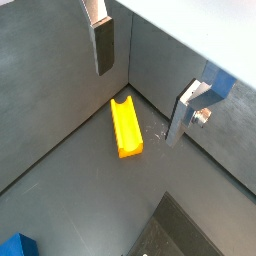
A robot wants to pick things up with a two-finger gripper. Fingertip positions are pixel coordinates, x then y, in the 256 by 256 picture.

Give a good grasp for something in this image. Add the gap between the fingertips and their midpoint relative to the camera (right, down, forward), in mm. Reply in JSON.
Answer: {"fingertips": [[109, 131], [140, 124]], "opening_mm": 68, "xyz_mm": [1, -2, 344]}

